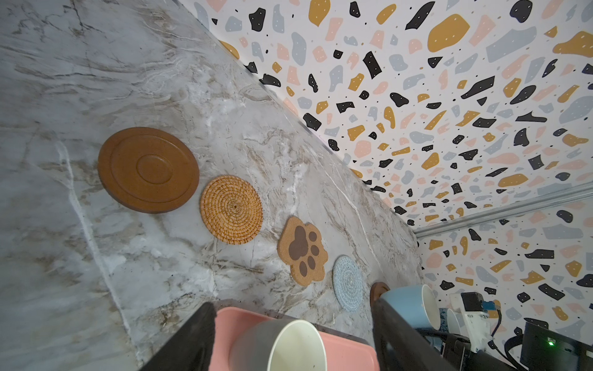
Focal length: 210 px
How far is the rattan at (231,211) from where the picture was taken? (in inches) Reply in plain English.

I'd estimate 13 inches.

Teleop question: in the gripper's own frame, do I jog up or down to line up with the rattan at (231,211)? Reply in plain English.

Move down.

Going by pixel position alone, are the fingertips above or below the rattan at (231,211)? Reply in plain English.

In the picture, the fingertips are below the rattan at (231,211).

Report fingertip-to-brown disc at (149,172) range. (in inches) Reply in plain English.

approx 10 inches

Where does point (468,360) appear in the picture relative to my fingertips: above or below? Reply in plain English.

Point (468,360) appears below the fingertips in the picture.

